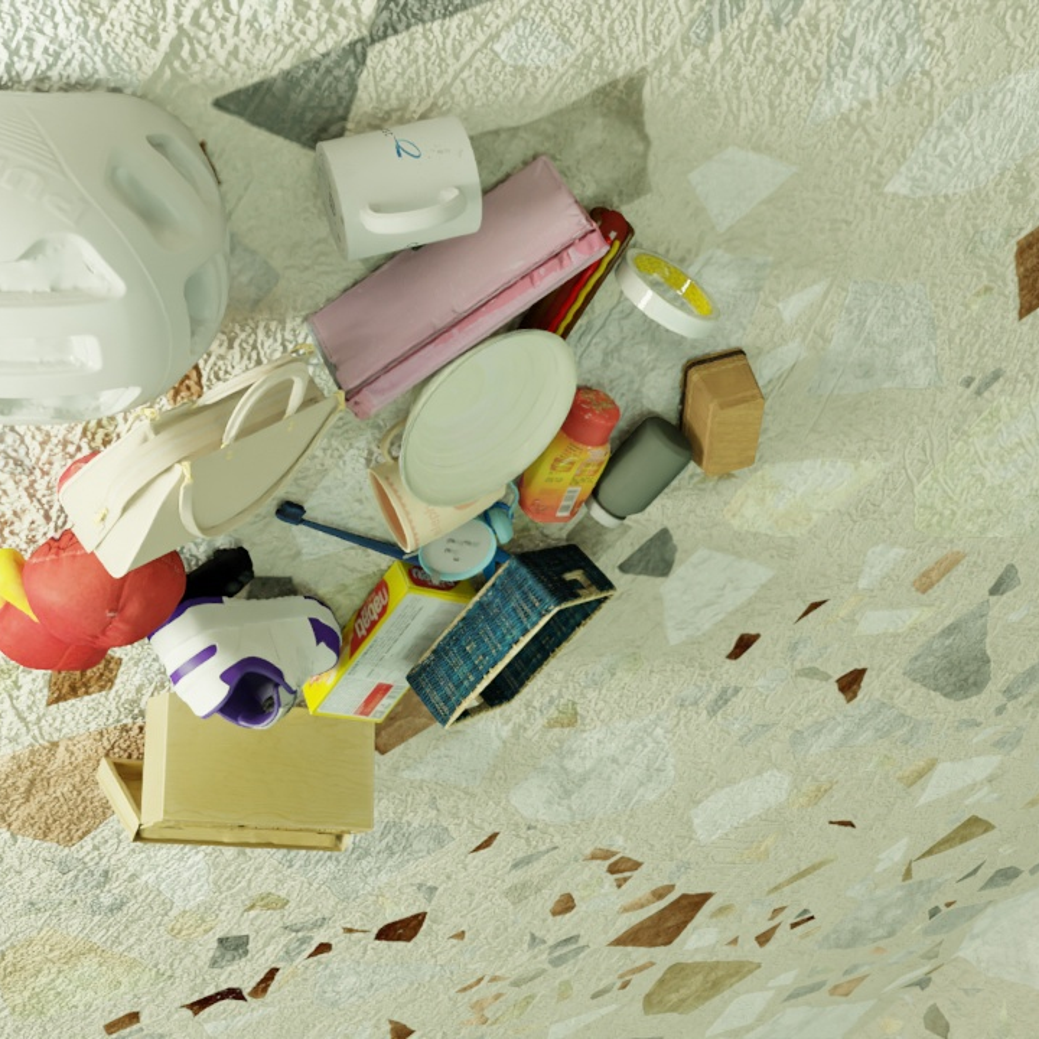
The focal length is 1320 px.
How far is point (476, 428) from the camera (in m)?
1.058
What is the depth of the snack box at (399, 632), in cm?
134.5
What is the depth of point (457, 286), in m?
0.970
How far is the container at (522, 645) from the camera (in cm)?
132.8
